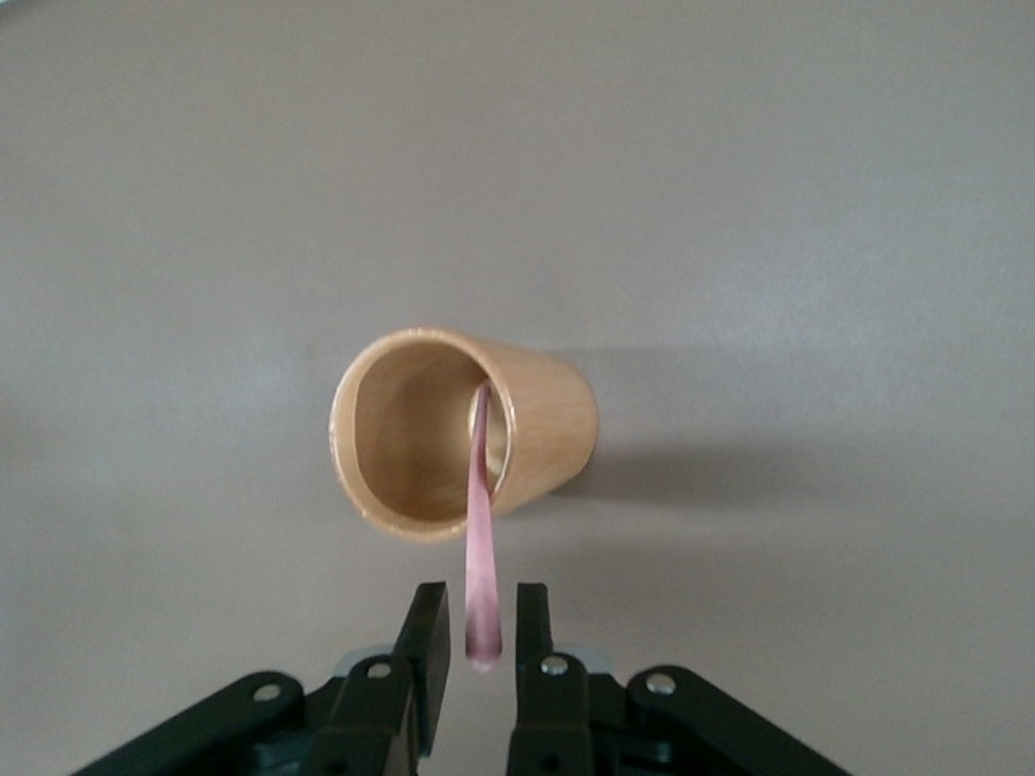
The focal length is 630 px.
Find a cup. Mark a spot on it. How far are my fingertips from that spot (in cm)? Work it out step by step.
Where the fingertips would meet: at (480, 618), depth ~ 16.4 cm
Cup: at (408, 392), depth ~ 29.7 cm
Ahead = object depth - fingertip depth = 29.7 - 16.4 = 13.3 cm
Right of the fingertips ~ -4.3 cm
Down from the fingertips ~ -5.9 cm
Straight-line distance = sqrt(ahead**2 + right**2 + down**2) = sqrt(13.3**2 + (-4.3)**2 + (-5.9)**2) = 15.2 cm
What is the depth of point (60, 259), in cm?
48.2
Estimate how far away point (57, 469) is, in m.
0.49
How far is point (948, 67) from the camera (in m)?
0.29
